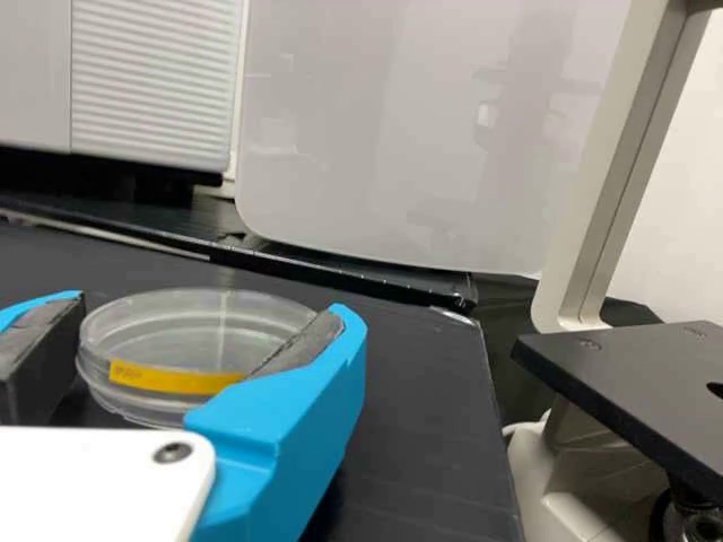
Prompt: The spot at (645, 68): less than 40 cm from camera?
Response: Yes

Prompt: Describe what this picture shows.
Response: A gripper with blue jaws holds a clear round dish with a yellow label over a black surface, with pale lab-style equipment around it.

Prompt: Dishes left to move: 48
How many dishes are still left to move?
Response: 48 dishes

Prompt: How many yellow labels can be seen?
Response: One yellow label

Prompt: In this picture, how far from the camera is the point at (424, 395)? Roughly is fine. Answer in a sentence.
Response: In this image, the depth of the point at (424, 395) is roughly 22 cm.

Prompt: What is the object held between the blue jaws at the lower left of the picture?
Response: It is a clear, round plastic dish with a lid.

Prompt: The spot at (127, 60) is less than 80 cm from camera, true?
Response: Yes

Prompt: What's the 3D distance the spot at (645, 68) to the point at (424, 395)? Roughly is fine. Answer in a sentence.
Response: The segment joining the spot at (645, 68) and the point at (424, 395) has a length of 22 cm.

